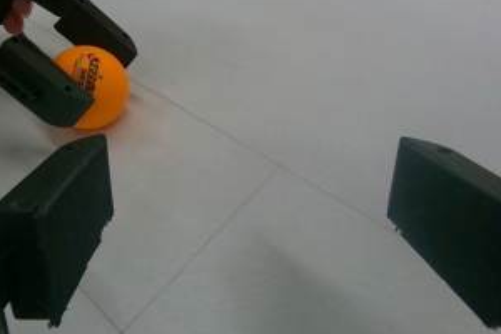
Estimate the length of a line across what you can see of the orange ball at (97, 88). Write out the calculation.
Real size: about 3.7 cm
Endpoints: (84, 45), (108, 122)
Apparent size = sqrt((108 - 84)^2 + (122 - 45)^2) = 81 px
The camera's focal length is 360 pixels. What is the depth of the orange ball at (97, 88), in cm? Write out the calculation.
Distance from the camera = focal length * real size / apparent size = 360 * 3.7 / 81 = 16.4 cm
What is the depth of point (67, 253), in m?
0.072
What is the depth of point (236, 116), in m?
0.191
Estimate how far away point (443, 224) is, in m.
0.077
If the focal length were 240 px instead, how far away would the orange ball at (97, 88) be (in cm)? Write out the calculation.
Distance from the camera = focal length * real size / apparent size = 240 * 3.7 / 81 = 11.0 cm
